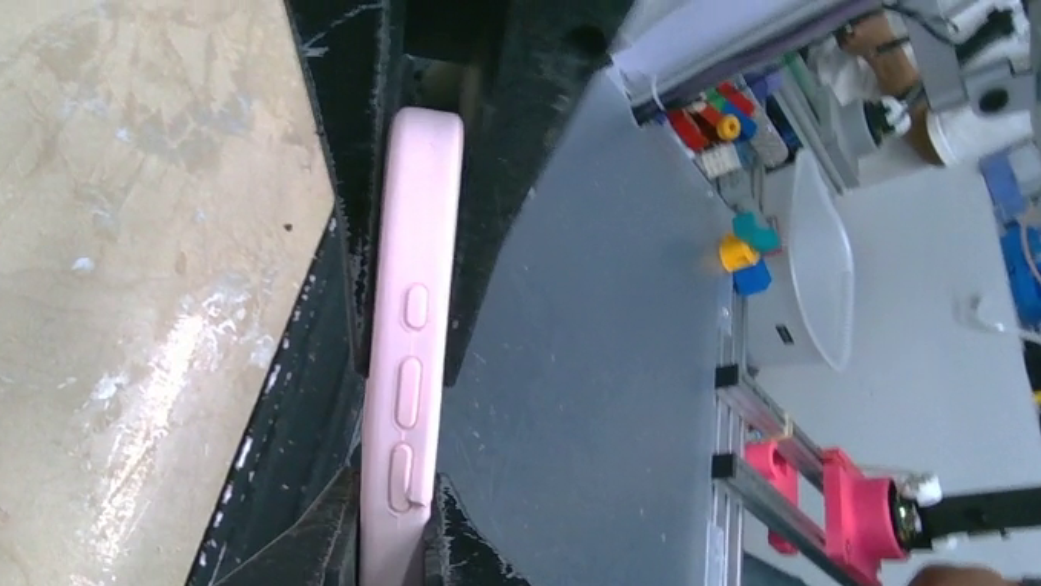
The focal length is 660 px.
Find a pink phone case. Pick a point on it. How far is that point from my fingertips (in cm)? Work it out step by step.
Where the fingertips would meet: pixel (396, 482), depth ≈ 14.8 cm
Pink phone case: pixel (423, 160), depth ≈ 10.7 cm
Forward = object depth - fingertip depth = 10.7 - 14.8 = -4.1 cm
Right of the fingertips ≈ 0.7 cm
Down from the fingertips ≈ -5.9 cm
Total distance = √(forward² + right² + down²) = √((-4.1)² + 0.7² + (-5.9)²) = 7.2 cm
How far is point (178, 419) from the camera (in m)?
0.330
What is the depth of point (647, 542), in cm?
60.2
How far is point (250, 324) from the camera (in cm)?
36.8
